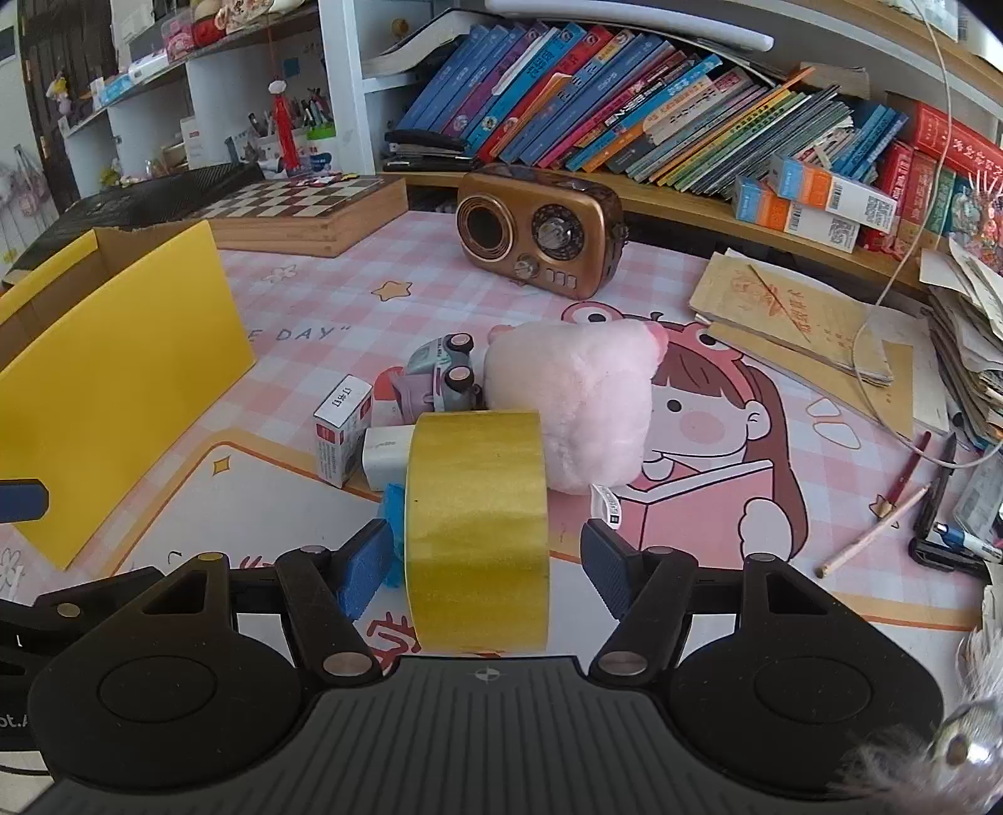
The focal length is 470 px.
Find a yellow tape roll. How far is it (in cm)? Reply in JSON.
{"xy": [477, 521], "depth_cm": 13.4}
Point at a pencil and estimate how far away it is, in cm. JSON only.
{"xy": [865, 537], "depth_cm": 18.8}
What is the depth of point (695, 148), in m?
0.422
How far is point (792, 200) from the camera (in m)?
0.360
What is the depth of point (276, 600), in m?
0.082
